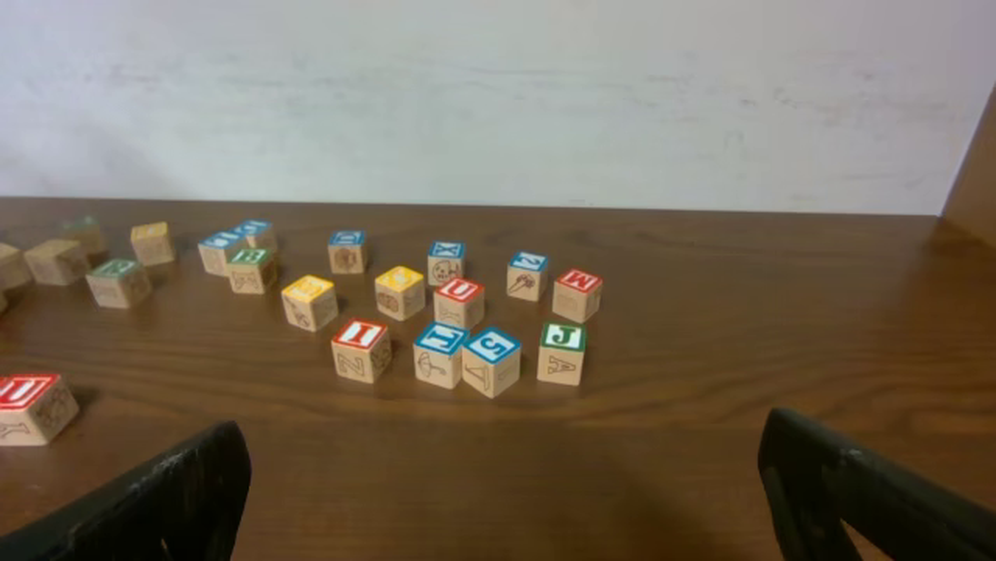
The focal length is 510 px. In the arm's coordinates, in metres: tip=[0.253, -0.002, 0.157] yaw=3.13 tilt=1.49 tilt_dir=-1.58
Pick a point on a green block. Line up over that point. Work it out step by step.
Green block: at (565, 337)
Spot straight below the gripper: below the picture
Gap right in the picture ≈ 0.048 m
Gap up in the picture ≈ 0.217 m
Picture right, in the arm's axes = (cos(yaw), sin(yaw)) = (cos(3.13), sin(3.13)) = (-1.000, 0.012)
Picture up, in the arm's axes = (-sin(yaw), cos(yaw)) = (-0.012, -1.000)
Move = gap right · picture right + gap up · picture up = 0.048 · (-1.000, 0.012) + 0.217 · (-0.012, -1.000) = (-0.051, -0.216) m
Goal = tip + move = (0.253, -0.002) + (-0.051, -0.216) = (0.202, -0.218) m
Length of the move = √((-0.051)² + (-0.216)²) = 0.222 m
Lined up to begin with (within 0.02 m)? 0.222 ≥ 0.02, so no
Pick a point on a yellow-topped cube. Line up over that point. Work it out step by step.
Yellow-topped cube: at (399, 287)
Spot straight below the gripper: below the picture
Gap right in the picture ≈ -0.075 m
Gap up in the picture ≈ 0.279 m
Picture right, in the arm's axes = (cos(yaw), sin(yaw)) = (cos(3.13), sin(3.13)) = (-1.000, 0.012)
Picture up, in the arm's axes = (-sin(yaw), cos(yaw)) = (-0.012, -1.000)
Move = gap right · picture right + gap up · picture up = -0.075 · (-1.000, 0.012) + 0.279 · (-0.012, -1.000) = (0.072, -0.280) m
Goal = tip + move = (0.253, -0.002) + (0.072, -0.280) = (0.325, -0.282) m
Length of the move = √(0.072² + (-0.280)²) = 0.289 m
Lined up to begin with (within 0.02 m)? 0.289 ≥ 0.02, so no
